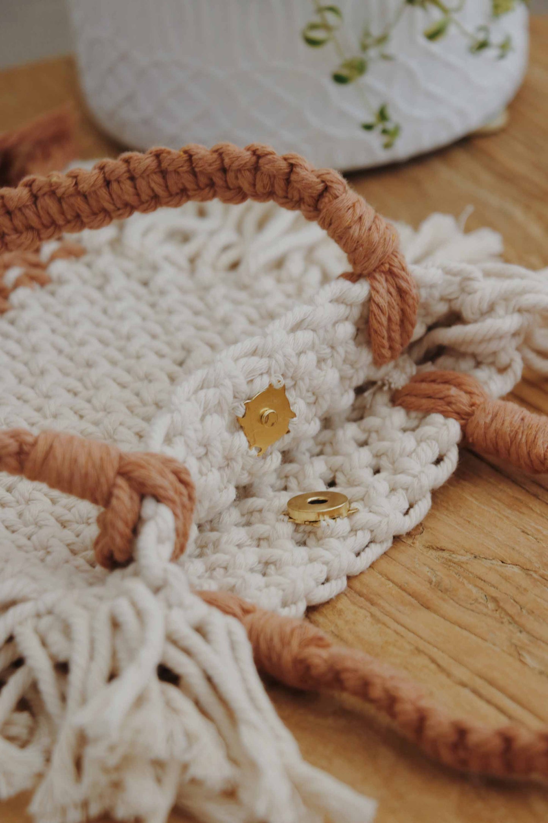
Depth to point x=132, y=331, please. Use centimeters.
36.9
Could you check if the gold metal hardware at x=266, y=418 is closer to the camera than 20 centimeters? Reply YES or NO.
NO
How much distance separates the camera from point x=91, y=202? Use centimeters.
33.4
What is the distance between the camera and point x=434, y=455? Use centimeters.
32.7
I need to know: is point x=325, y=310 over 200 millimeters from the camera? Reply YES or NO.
YES
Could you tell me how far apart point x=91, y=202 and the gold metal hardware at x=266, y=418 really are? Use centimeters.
7.9
